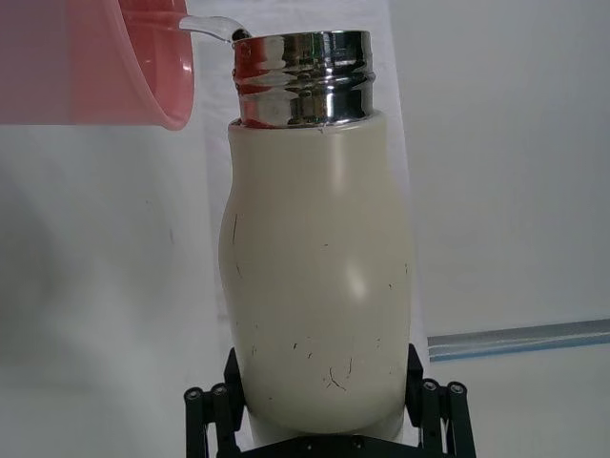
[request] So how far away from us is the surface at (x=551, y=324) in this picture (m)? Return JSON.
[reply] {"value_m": 0.765}
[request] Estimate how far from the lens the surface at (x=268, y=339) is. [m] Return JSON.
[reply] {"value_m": 0.122}
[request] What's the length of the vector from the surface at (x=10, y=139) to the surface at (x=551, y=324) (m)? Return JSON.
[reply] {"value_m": 0.902}
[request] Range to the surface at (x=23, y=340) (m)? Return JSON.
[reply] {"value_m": 0.151}
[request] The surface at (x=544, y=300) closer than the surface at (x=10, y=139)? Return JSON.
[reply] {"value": false}
